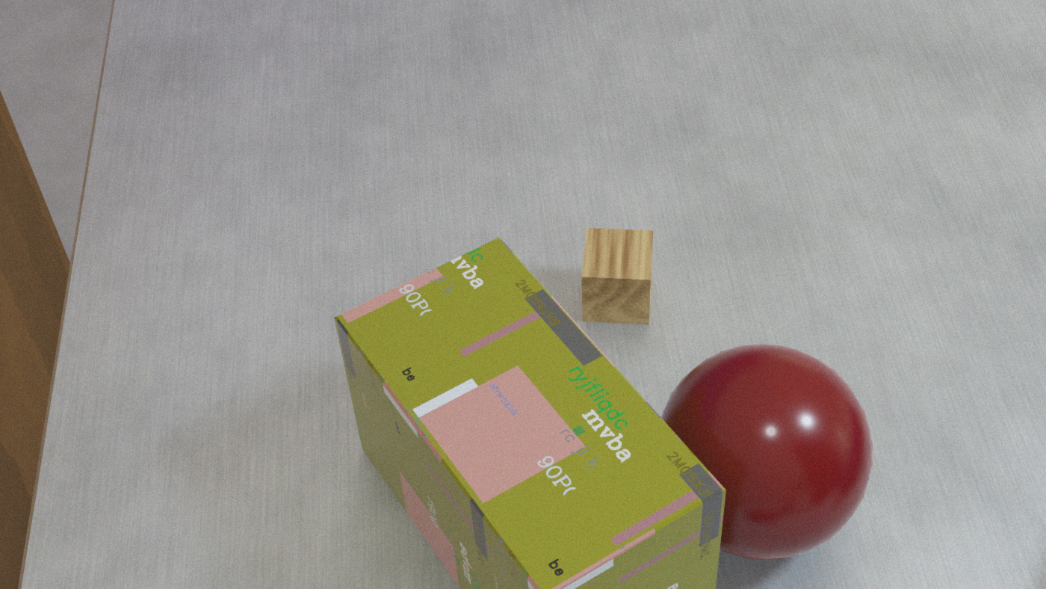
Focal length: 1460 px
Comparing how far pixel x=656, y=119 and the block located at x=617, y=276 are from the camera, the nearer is the block located at x=617, y=276.
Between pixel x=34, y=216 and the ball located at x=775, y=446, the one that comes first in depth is the ball located at x=775, y=446.
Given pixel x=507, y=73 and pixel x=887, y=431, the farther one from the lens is pixel x=507, y=73.
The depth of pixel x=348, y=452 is 53.5 centimeters.
